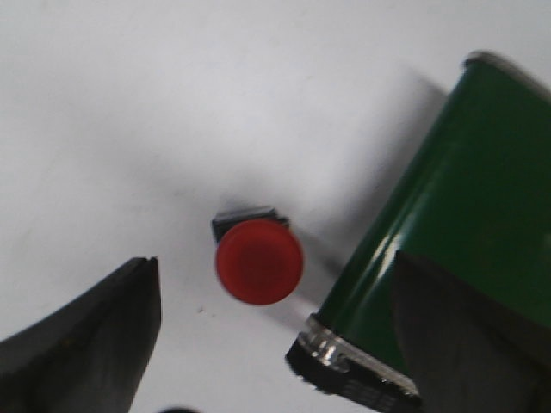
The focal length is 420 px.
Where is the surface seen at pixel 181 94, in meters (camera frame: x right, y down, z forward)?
(-0.056, -0.055, 0.248)

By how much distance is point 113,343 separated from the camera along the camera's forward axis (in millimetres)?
86

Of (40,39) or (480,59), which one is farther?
(40,39)

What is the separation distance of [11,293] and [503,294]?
260 mm

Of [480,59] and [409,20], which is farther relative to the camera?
[409,20]

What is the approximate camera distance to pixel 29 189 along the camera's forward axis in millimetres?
239

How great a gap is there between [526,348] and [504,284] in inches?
5.88

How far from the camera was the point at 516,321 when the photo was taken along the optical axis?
0.263 ft

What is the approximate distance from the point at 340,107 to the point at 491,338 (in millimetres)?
201

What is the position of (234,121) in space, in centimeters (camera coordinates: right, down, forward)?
(-2.5, -3.9, 25.3)

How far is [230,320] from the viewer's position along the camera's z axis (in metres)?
0.259

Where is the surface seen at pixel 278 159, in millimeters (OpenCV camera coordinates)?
(1, -17, 258)

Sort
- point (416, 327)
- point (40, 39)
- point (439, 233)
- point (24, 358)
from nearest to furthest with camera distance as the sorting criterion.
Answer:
1. point (24, 358)
2. point (416, 327)
3. point (439, 233)
4. point (40, 39)

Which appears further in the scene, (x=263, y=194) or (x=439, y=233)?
(x=263, y=194)

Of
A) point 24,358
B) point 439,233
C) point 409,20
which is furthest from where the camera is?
point 409,20

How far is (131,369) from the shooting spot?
9.6 centimetres

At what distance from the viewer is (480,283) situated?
200mm

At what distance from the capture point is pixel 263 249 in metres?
0.182

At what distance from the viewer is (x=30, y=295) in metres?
0.242

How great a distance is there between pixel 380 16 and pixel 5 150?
0.760 ft

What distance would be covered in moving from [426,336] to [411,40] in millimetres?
215

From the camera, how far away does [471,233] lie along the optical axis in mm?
199

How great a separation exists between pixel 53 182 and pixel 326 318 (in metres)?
0.168
